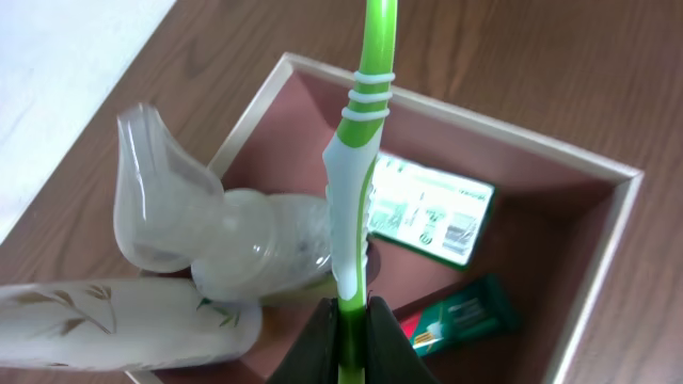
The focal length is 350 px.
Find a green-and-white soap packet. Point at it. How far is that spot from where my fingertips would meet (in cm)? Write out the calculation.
Where the fingertips would meet: pixel (340, 315), depth ≈ 9.5 cm
Green-and-white soap packet: pixel (430, 203), depth ≈ 21.4 cm
Ahead = object depth − fingertip depth = 21.4 − 9.5 = 11.9 cm
Right of the fingertips ≈ 5.4 cm
Down from the fingertips ≈ -2.7 cm
Straight-line distance = √(ahead² + right² + down²) = √(11.9² + 5.4² + (-2.7)²) = 13.3 cm
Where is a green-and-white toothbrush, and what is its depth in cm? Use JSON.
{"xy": [349, 155], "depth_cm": 7.9}
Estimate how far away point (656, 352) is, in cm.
18.9
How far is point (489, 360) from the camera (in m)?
0.204
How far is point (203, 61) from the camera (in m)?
0.362
